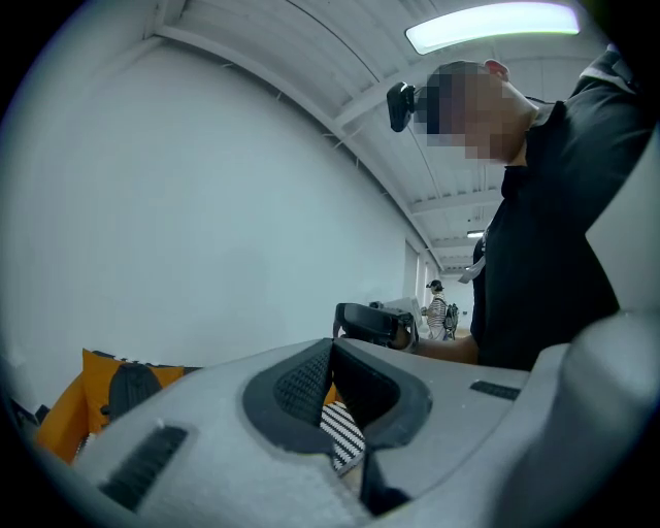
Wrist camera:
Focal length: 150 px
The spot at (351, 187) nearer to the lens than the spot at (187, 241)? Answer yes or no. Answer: No
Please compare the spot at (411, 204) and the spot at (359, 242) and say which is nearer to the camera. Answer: The spot at (359, 242) is closest.
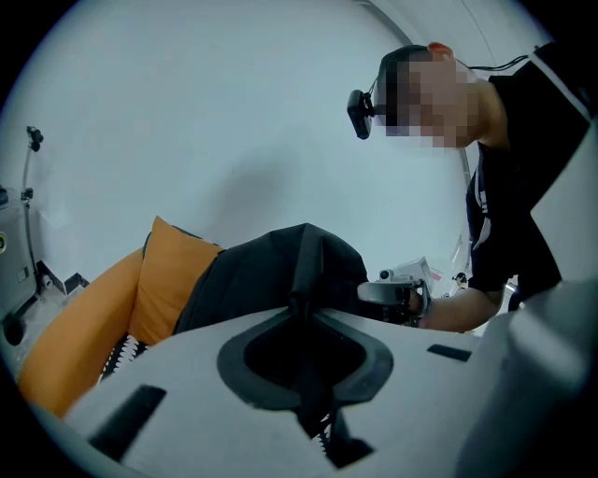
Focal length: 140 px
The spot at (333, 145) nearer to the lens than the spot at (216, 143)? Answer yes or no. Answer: No
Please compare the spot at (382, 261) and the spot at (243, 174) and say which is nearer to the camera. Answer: The spot at (243, 174) is closest.
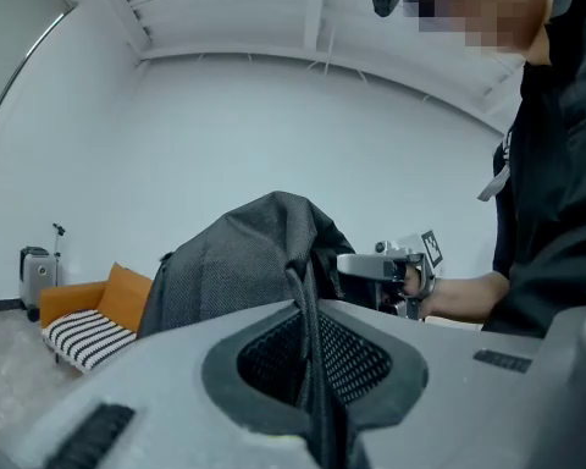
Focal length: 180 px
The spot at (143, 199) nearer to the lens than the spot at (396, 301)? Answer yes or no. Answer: No
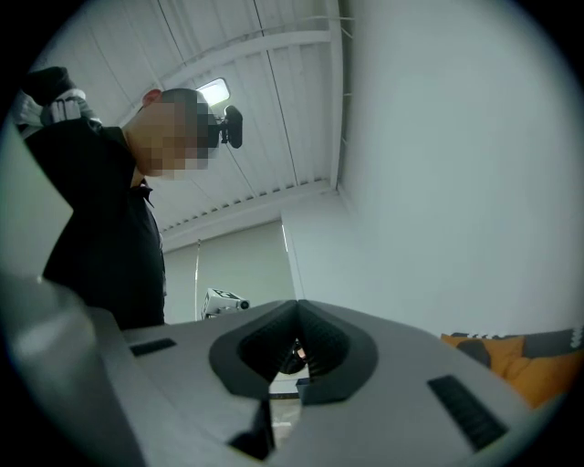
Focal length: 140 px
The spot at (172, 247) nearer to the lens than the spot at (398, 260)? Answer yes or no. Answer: No
